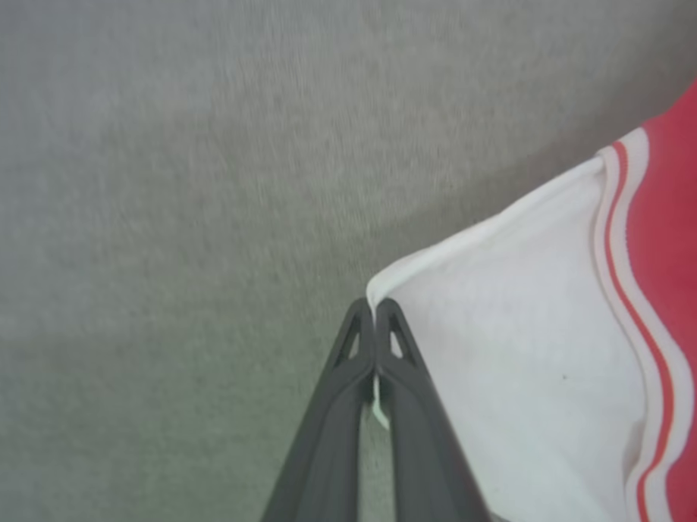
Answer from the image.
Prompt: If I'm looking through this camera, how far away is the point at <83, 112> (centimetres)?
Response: 16.6 centimetres.

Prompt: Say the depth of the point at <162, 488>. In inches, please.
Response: 5.5 inches.

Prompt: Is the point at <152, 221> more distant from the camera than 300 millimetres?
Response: Nope.

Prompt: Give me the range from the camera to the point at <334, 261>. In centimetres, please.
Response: 14.6 centimetres.

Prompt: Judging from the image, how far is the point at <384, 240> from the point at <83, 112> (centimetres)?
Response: 14.3 centimetres.

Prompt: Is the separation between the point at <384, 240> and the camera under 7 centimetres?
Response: Nope.

